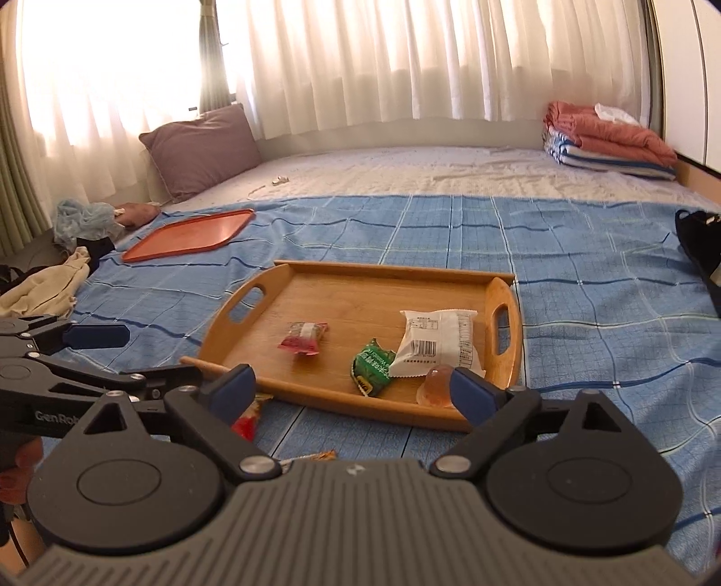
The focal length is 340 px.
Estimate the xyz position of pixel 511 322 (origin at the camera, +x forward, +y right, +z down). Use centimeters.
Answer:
(33.5, 16.5, 3.7)

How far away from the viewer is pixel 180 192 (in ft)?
4.29

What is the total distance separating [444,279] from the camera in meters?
0.47

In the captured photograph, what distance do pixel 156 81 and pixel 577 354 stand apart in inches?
72.99

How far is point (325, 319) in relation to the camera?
16.98 inches

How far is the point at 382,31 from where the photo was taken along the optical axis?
4.124 feet

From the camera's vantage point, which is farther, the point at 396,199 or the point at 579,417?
the point at 396,199

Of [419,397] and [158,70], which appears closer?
[419,397]

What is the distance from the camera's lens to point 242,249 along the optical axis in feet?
2.15

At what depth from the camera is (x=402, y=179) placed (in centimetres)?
104.2

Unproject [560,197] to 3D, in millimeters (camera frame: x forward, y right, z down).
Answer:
(761, 543, -242)

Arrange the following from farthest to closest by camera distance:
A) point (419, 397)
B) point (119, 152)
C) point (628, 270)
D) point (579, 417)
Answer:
point (119, 152) > point (628, 270) > point (419, 397) > point (579, 417)

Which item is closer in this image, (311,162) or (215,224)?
(215,224)

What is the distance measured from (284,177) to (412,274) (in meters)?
0.99

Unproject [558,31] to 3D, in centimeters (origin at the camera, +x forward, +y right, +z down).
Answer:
(101.5, 94.8, -120.9)

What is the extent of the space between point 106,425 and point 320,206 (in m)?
0.81

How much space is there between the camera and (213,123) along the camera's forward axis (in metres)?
1.42

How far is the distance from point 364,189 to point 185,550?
1.00 metres

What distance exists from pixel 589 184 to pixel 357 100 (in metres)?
1.15

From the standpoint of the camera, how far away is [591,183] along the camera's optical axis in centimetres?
86.6

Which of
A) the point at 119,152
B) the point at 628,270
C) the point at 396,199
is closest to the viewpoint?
the point at 628,270

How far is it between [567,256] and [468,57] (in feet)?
4.09

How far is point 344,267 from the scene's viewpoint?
513mm
